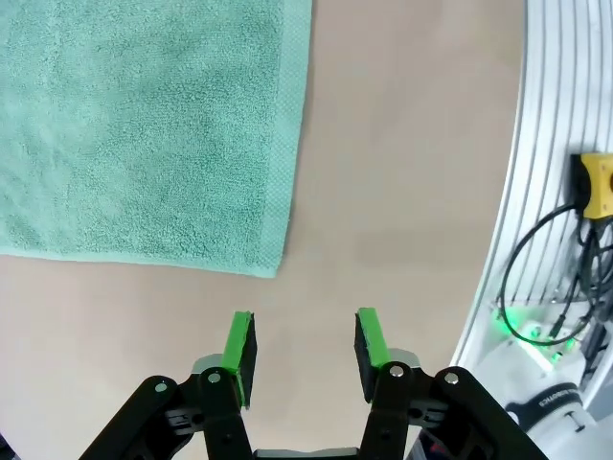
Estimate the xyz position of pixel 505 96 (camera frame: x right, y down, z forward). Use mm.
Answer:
(138, -96, 197)

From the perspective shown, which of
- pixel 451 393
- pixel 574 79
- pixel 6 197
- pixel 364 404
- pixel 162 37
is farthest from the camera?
pixel 574 79

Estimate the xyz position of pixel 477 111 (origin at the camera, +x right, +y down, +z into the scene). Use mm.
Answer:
(115, -83, 201)

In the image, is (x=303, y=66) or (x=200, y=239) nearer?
(x=303, y=66)

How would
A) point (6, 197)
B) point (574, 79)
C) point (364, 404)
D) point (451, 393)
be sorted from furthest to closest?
1. point (574, 79)
2. point (364, 404)
3. point (6, 197)
4. point (451, 393)

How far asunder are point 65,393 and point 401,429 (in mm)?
367

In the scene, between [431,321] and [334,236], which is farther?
[431,321]

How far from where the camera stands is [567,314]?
16.03 inches

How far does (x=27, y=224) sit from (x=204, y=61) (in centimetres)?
19.0

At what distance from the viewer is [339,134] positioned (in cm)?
20.5

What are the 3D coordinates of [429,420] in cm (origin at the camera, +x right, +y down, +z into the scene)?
(4.1, 6.1, 9.9)

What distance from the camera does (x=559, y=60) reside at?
0.305 metres

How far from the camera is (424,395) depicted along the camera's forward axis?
98mm

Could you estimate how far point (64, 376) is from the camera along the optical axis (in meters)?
0.273

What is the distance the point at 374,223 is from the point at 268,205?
0.232ft

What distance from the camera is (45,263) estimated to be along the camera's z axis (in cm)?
22.8

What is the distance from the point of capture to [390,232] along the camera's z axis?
23.0 cm

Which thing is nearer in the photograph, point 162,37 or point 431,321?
point 162,37

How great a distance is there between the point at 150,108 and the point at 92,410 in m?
0.313

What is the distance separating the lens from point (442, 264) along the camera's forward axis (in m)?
0.241

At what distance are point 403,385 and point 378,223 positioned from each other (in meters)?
0.144

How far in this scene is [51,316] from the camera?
0.246 m

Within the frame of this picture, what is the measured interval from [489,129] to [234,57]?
0.565ft
